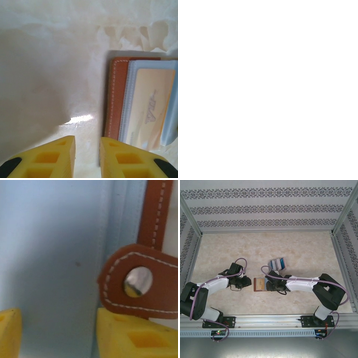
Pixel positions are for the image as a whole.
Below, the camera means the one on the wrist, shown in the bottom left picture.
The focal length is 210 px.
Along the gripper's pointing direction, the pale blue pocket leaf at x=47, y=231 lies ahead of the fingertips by 0.9 cm.
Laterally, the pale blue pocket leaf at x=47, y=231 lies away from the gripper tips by 0.5 cm to the left.
